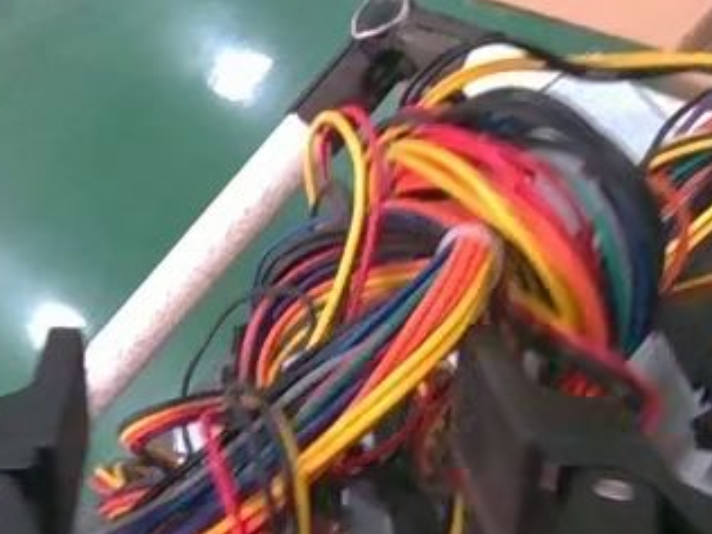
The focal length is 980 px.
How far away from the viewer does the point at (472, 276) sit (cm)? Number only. 17.2
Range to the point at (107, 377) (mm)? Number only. 459
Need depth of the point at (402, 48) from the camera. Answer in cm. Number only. 47.2
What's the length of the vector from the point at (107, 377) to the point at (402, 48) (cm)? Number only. 20.8
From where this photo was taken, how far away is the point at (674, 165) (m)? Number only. 0.241
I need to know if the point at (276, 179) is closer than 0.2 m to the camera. no
